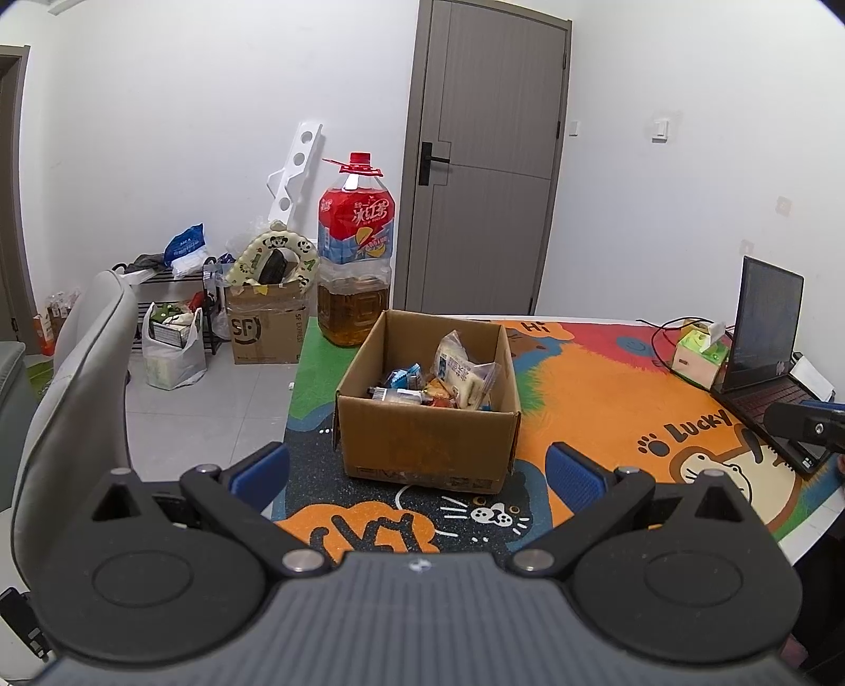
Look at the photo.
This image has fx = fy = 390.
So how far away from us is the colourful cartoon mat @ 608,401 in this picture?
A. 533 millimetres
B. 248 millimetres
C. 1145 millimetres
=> A
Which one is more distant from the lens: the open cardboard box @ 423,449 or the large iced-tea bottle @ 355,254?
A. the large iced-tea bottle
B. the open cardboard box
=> A
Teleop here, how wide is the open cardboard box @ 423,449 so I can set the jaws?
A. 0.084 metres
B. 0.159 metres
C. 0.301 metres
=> B
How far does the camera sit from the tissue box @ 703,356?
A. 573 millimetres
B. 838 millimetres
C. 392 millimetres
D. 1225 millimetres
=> A
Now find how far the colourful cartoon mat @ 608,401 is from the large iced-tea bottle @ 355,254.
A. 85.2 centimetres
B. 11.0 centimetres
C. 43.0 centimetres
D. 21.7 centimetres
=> C
